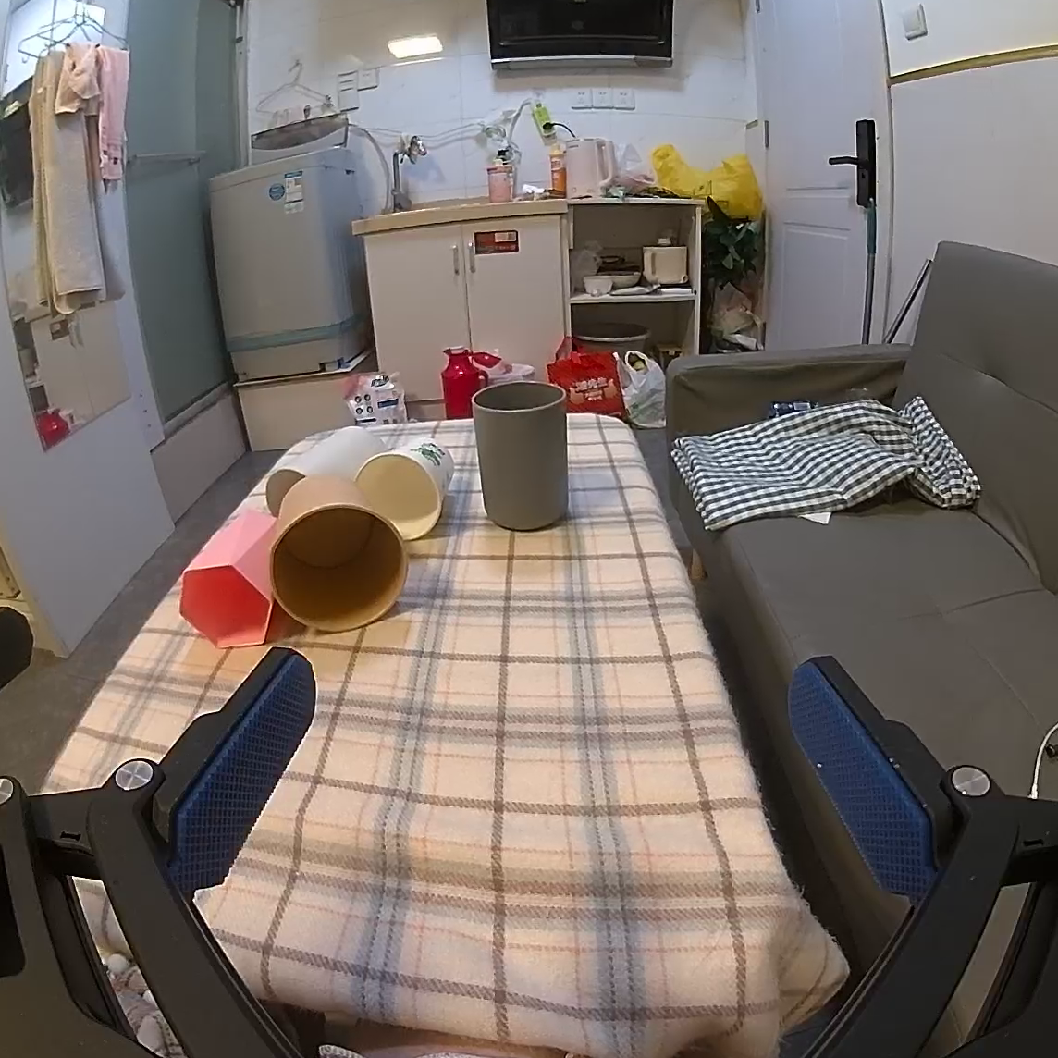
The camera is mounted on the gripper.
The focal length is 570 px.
Euclidean the grey cup at (521, 455)–the checked cloth at (824, 453) = 68.3 centimetres
the checked cloth at (824, 453)/the tan cup at (338, 555) farther from lens = The checked cloth
larger camera distance the grey cup at (521, 455) or the plaid-covered table at (500, 749) = The grey cup
deeper of the cream cup at (408, 485) and the grey sofa at (1018, 536) = The grey sofa
range the grey sofa at (1018, 536) to the plaid-covered table at (500, 749) = 86.8 centimetres
camera-to-pink hexagonal cup at (227, 578) distance = 30.8 centimetres
